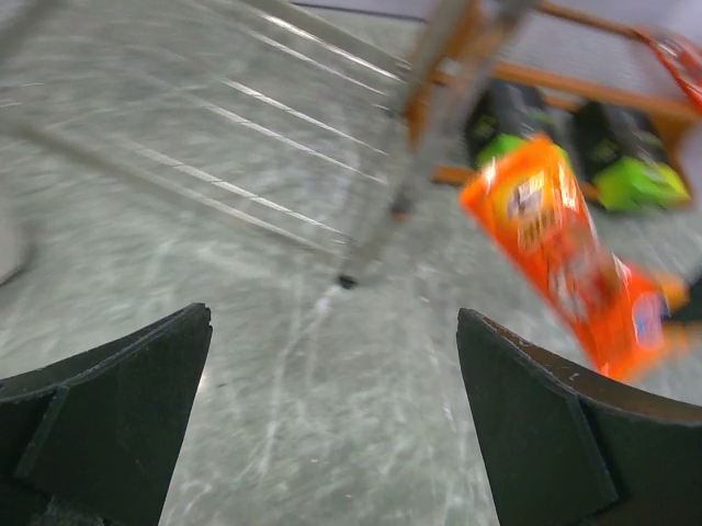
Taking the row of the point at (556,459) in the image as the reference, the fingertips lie above it.
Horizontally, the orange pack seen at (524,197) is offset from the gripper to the right.
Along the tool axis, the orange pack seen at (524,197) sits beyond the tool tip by 14.4 cm.
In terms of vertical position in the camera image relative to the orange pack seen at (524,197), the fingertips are further down.
